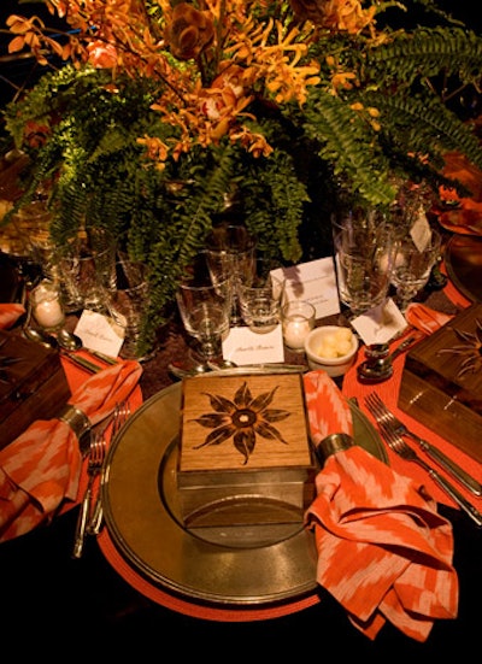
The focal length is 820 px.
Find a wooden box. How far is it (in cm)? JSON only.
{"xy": [244, 451], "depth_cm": 83.5}
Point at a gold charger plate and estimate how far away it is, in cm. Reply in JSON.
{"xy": [206, 547], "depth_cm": 85.4}
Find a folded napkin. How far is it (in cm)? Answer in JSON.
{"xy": [376, 533], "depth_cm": 82.3}
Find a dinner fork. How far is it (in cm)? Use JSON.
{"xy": [116, 429], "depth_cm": 99.1}
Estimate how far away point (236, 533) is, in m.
0.87
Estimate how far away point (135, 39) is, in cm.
97.6
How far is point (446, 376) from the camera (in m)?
0.91
